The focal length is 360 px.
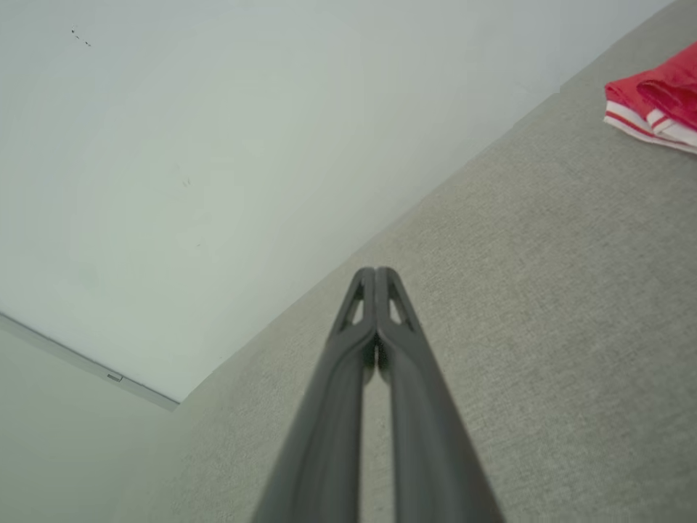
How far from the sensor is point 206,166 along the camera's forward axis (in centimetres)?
67.8

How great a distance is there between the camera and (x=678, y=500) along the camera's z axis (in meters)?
0.121

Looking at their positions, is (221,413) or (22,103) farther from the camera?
(22,103)

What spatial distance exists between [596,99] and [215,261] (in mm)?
730

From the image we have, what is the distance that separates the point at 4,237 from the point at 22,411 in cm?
42.1

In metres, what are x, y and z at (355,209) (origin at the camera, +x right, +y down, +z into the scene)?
(0.014, -0.103, 0.699)

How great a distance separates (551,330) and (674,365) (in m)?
0.059

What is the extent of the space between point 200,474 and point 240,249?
0.450 metres

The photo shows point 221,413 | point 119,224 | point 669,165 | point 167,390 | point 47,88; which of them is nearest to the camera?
point 669,165

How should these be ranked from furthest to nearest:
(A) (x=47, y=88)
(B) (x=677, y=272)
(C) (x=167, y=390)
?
1. (C) (x=167, y=390)
2. (A) (x=47, y=88)
3. (B) (x=677, y=272)

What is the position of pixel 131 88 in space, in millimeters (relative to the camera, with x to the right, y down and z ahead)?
(-367, -293, 613)

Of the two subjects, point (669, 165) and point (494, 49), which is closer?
point (669, 165)

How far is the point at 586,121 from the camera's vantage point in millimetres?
292

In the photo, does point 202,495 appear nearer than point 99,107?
Yes

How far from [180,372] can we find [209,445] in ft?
2.128

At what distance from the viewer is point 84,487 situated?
2.876 feet

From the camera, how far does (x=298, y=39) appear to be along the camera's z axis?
54.7cm

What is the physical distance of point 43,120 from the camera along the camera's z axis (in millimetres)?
656

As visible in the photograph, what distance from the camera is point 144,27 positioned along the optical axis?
0.560 meters

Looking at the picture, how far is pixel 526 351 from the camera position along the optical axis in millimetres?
202

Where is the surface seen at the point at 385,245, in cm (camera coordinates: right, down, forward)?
(4.7, -2.1, 44.3)

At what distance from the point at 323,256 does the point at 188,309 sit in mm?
374

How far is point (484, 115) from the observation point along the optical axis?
1.908 feet
